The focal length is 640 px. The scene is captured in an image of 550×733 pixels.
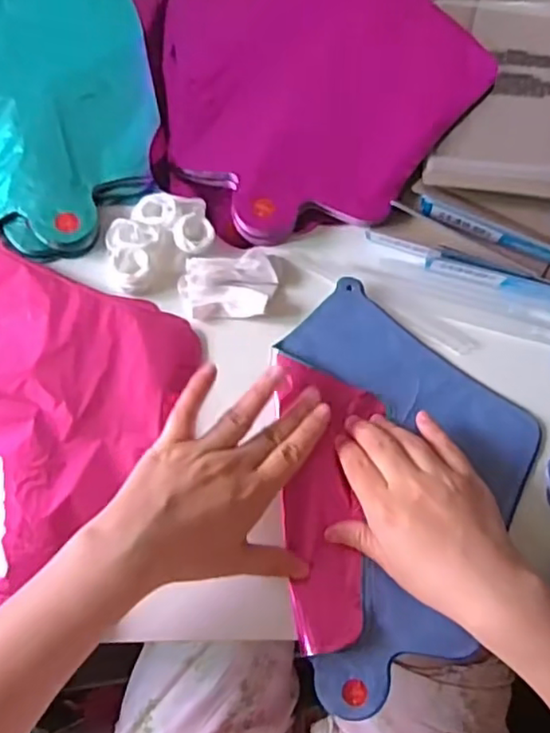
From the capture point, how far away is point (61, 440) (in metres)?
0.42

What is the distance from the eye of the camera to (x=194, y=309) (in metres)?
0.45

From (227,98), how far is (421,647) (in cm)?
41.6

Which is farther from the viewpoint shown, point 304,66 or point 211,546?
point 304,66

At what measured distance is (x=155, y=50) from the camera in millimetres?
510

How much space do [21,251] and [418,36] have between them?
0.33m

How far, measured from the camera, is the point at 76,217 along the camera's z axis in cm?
47.1

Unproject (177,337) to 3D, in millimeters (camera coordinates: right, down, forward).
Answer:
(-65, -16, 451)

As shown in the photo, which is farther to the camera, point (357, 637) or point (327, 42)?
point (327, 42)

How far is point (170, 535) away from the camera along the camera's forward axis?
1.097ft

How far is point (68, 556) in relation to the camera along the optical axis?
12.74 inches

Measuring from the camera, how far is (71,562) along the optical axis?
1.047 feet

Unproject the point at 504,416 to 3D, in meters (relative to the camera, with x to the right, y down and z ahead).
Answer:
(0.156, 0.036, 0.421)

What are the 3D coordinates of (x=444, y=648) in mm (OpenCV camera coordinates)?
(107, 179, 374)

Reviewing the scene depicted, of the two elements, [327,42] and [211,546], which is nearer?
[211,546]

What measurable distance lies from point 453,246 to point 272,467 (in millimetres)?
203

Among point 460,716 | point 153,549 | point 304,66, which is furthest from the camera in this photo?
point 304,66

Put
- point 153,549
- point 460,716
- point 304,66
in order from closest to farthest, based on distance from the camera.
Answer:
point 153,549 < point 460,716 < point 304,66

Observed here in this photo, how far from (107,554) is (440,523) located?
17.8 centimetres

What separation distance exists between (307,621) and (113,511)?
0.446 ft

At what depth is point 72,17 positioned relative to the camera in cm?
55.1

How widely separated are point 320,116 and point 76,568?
0.36 meters

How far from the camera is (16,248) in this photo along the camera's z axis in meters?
0.48
